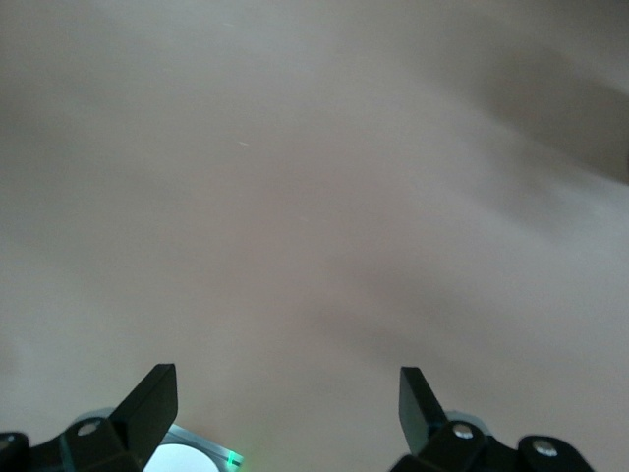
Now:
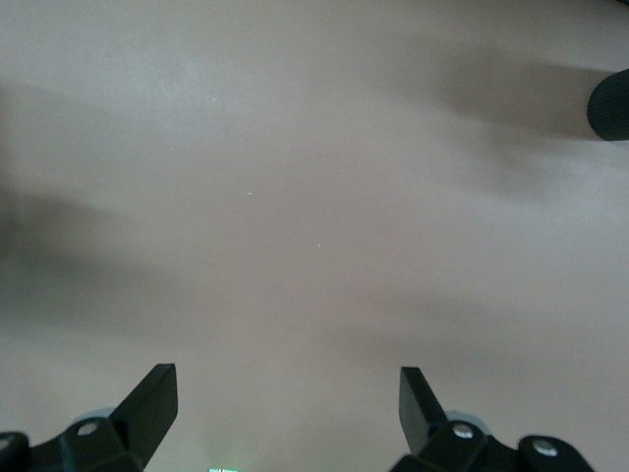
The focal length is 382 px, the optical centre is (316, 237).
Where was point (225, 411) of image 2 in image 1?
[166, 361]
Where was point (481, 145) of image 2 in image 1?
[507, 157]
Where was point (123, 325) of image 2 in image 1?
[76, 249]
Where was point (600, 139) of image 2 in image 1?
out of view
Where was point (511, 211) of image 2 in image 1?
[516, 237]
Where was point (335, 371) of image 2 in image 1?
[288, 350]
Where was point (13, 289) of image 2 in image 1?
out of view
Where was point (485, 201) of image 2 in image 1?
[492, 218]
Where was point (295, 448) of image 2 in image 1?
[229, 413]
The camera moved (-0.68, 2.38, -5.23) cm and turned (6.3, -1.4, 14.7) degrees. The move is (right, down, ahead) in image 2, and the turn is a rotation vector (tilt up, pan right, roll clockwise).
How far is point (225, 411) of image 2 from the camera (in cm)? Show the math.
Same point in image 1: (166, 361)
Lens distortion: small
Without the rotation = (166, 361) rotated by (-6.3, 1.4, -14.7) degrees = (213, 443)
Disparity in y = 443 − 411 = 32 px
Pixels from centre = 443 − 237 = 206 px
Depth = (focal length × move down − pixels from centre × move ahead) ÷ disparity = (382 × 2.38 − 206 × (-5.23)) ÷ 32 = (909.16 − (-1077.38)) ÷ 32 = 1986.54 ÷ 32 = 62.1 cm
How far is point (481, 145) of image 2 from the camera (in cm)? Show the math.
Same point in image 1: (507, 157)
Lens distortion: small
Without the rotation = (507, 157) rotated by (-6.3, 1.4, -14.7) degrees = (493, 153)
Disparity in x = 493 − 481 = 12 px
Pixels from centre = 493 − 316 = 177 px
Depth = (focal length × move right − pixels from centre × move ahead) ÷ disparity = (382 × (-0.68) − 177 × (-5.23)) ÷ 12 = (-259.76 − (-925.71)) ÷ 12 = 665.95 ÷ 12 = 55.5 cm
